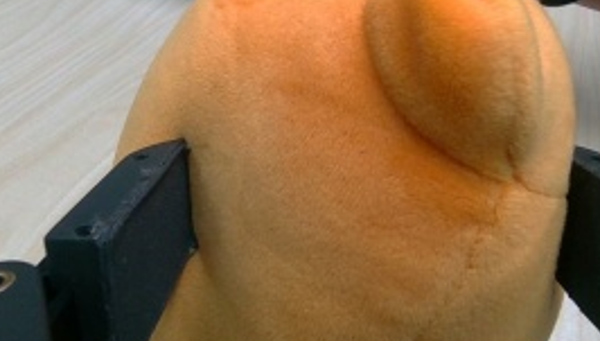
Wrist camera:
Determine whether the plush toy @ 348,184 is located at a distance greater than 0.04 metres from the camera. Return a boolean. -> True
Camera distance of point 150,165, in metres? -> 0.080 metres.
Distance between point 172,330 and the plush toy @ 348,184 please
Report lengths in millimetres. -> That's roughly 44 millimetres.
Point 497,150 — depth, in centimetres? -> Maybe 7.0 centimetres.
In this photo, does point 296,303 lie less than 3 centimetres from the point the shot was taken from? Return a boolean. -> False
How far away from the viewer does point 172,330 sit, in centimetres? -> Its depth is about 9.2 centimetres.
